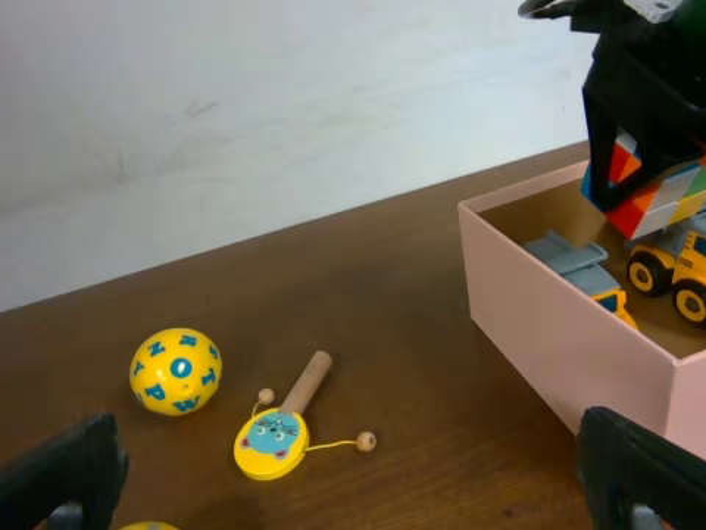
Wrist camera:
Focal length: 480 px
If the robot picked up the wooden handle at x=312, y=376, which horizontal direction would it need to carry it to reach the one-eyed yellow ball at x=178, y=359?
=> Left.
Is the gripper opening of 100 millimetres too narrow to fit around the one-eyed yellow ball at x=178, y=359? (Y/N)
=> N.
